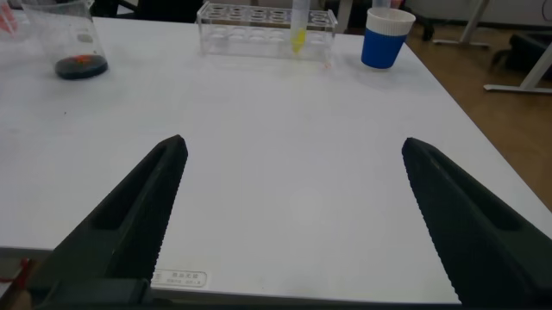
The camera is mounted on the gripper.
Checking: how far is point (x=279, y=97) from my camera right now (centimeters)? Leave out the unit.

42.2

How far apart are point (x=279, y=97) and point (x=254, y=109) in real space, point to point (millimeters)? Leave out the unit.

49

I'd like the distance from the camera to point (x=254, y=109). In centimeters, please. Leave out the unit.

39.5

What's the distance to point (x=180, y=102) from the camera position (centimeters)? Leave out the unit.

39.7

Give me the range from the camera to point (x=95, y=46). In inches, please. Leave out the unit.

16.4

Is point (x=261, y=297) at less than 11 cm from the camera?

No.

